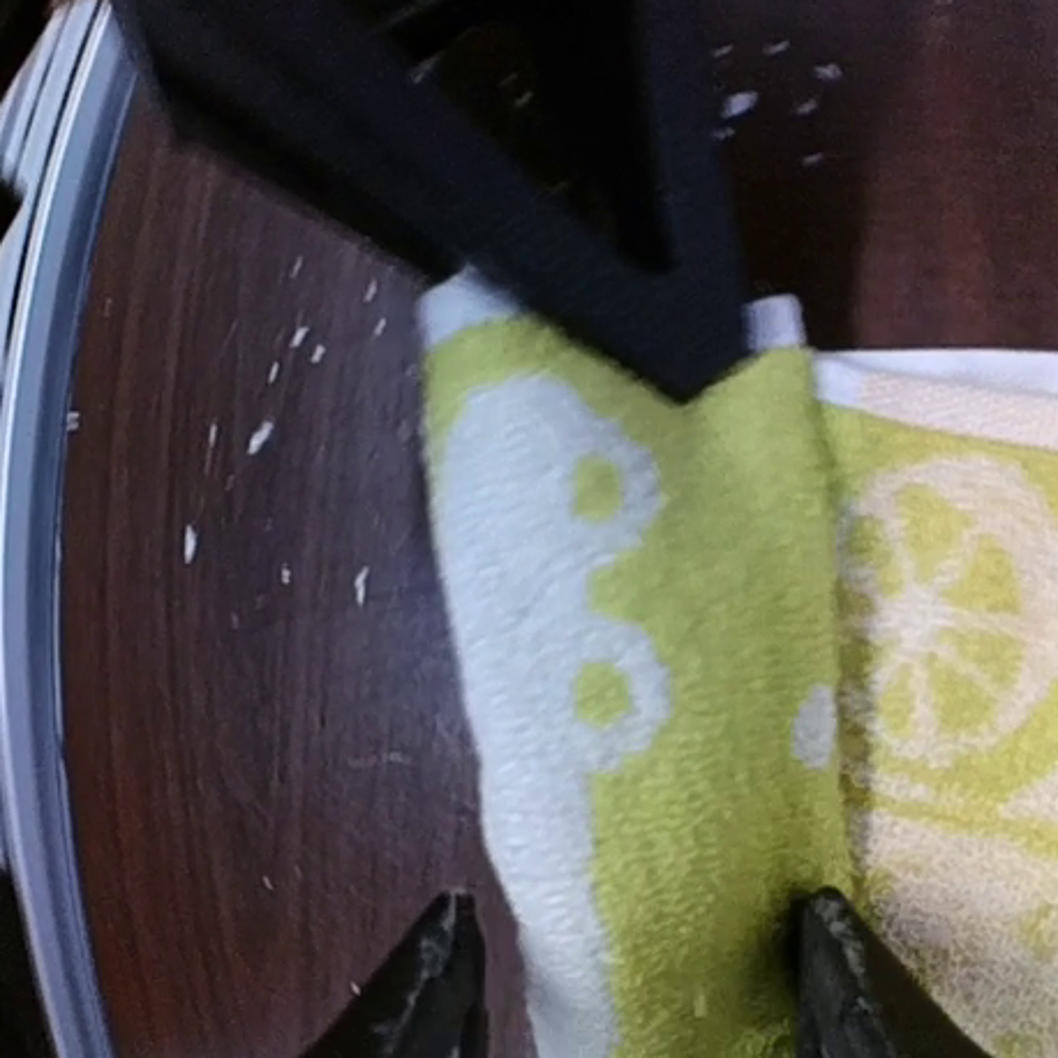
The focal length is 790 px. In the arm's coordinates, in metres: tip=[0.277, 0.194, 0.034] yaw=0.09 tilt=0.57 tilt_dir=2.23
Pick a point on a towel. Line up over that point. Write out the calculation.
Towel: at (878, 641)
Spot straight below the gripper: (638, 930)
Gap right in the image ≈ 0.029 m
Gap up in the image ≈ 0.038 m
Image right, in the arm's axes = (cos(yaw), sin(yaw)) = (cos(0.09), sin(0.09)) = (0.996, 0.090)
Image up, in the arm's axes = (-sin(yaw), cos(yaw)) = (-0.090, 0.996)
Move = gap right · image right + gap up · image up = 0.029 · (0.996, 0.090) + 0.038 · (-0.090, 0.996) = (0.025, 0.040) m
Goal = tip + move = (0.277, 0.194) + (0.025, 0.040) = (0.302, 0.234) m
Distance to move = √(0.025² + 0.040²) = 0.047 m
Lined up before moving (within 0.02 m)? 0.047 ≥ 0.02, so no
